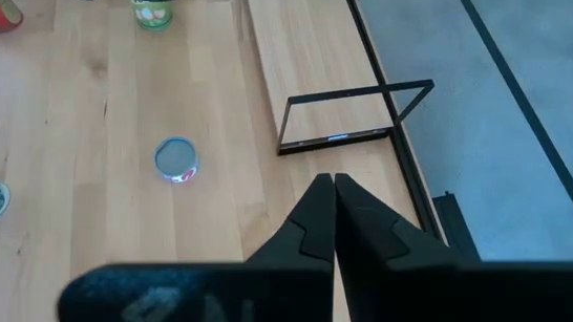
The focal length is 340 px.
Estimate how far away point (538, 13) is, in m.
2.135
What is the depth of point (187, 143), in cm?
53.6
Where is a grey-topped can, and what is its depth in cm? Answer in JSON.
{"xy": [175, 157], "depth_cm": 52.6}
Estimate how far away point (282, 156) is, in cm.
57.5
